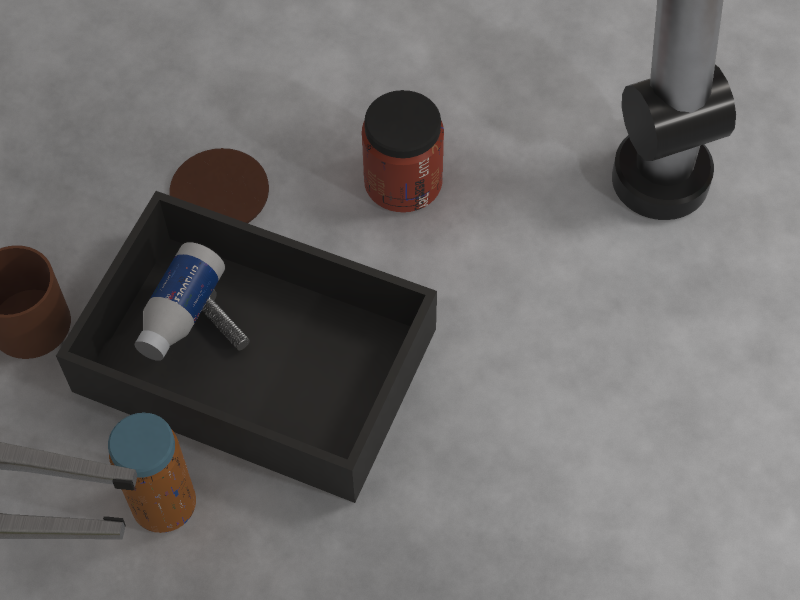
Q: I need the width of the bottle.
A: approx. 0.05 m
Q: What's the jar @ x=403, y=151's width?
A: approx. 0.08 m
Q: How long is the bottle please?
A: approx. 0.12 m
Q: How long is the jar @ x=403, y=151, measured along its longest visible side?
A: approx. 0.13 m
